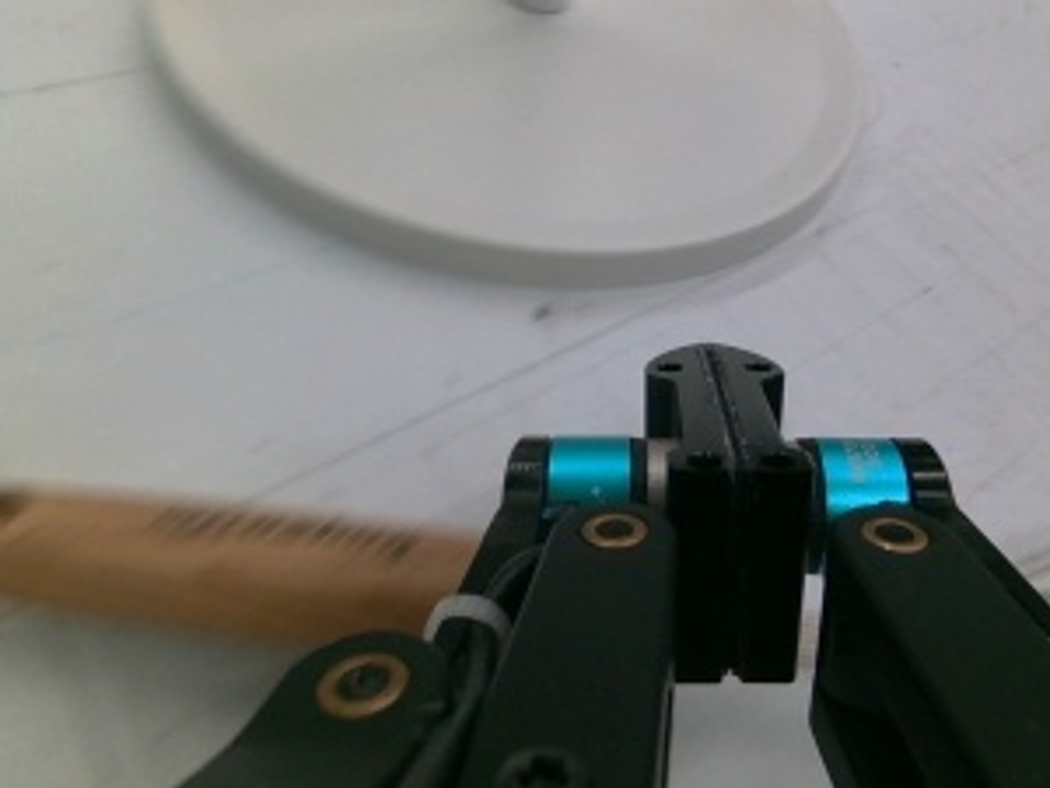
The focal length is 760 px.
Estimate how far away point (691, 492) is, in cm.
6.6
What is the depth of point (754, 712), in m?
0.138
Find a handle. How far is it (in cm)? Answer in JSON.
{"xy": [152, 555], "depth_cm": 11.7}
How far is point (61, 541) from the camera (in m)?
0.116
